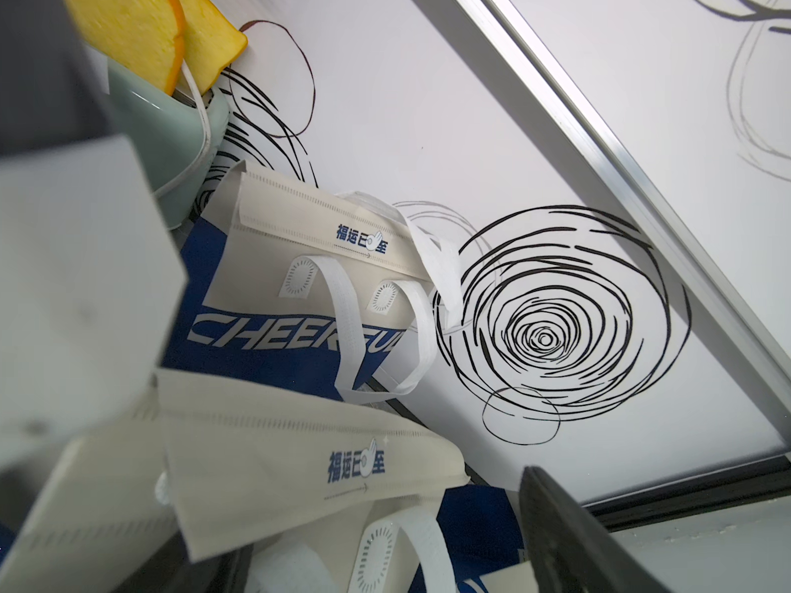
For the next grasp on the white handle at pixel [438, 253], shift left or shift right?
Right
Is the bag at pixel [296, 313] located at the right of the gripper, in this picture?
No
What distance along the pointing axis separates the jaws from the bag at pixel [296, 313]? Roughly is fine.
Around 16 centimeters
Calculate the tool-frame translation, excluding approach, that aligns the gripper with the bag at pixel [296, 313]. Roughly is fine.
Left: 7 centimeters / down: 4 centimeters
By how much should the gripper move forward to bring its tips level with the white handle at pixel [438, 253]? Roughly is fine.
Around 17 centimeters
